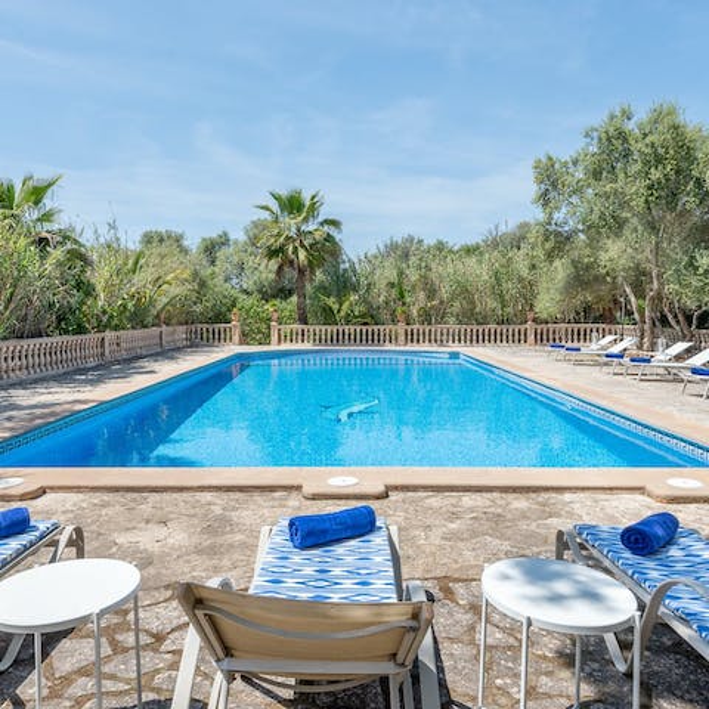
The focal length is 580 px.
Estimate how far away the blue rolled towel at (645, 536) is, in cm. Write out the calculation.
Opposite edges: (624, 547), (678, 521)
True span ≈ 30.6 cm
Span in pixels = √((678 - 624)² + (547 - 521)²) = 60 px
Depth = focal length × true span / span in pixels = 580 × 30.6 / 60 = 295.8 cm
